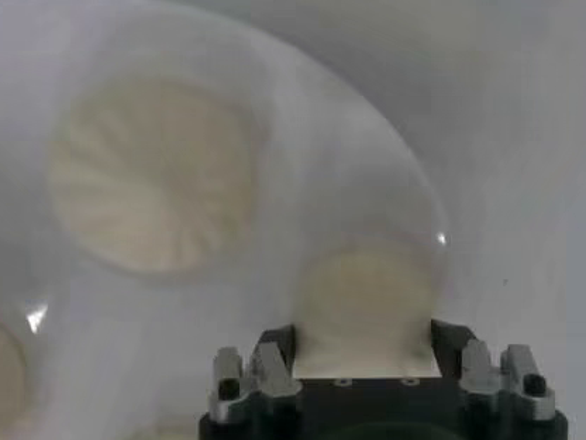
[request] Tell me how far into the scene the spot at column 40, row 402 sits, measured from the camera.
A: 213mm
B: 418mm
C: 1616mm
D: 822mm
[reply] A
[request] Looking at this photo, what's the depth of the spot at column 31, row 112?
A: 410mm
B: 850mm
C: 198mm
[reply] C
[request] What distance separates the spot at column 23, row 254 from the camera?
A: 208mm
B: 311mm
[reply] A
